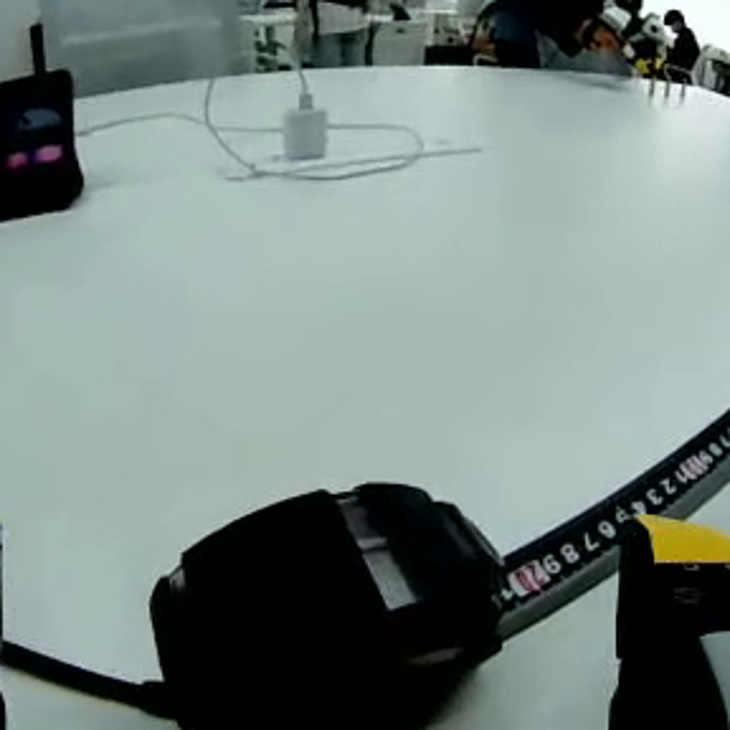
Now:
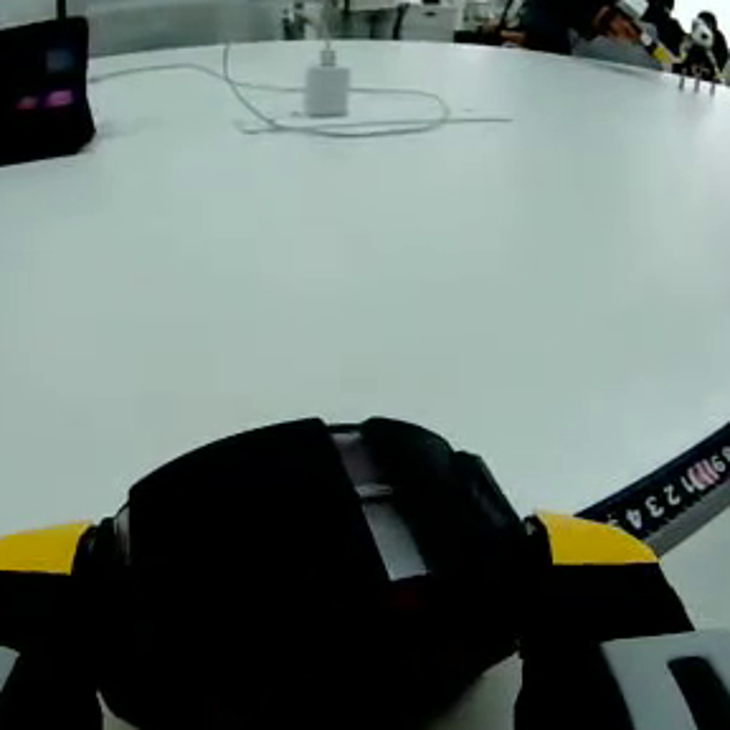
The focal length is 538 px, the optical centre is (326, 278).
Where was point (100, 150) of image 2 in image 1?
[88, 204]
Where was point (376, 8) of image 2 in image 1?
[347, 30]
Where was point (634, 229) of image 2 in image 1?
[606, 255]
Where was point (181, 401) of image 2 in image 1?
[192, 457]
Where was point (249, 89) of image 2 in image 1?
[230, 134]
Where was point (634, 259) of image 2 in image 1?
[606, 287]
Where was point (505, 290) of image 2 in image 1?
[483, 330]
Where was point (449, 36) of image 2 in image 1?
[421, 54]
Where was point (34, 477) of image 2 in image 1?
[66, 535]
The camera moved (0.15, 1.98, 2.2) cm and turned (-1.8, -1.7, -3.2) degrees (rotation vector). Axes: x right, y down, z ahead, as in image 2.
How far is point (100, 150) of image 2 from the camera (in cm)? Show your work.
In image 1: (88, 204)
Lens distortion: too large to triangulate
Depth ≈ 46.0 cm
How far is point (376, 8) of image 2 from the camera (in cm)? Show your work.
In image 1: (347, 30)
Lens distortion: too large to triangulate
Depth ≈ 263.5 cm
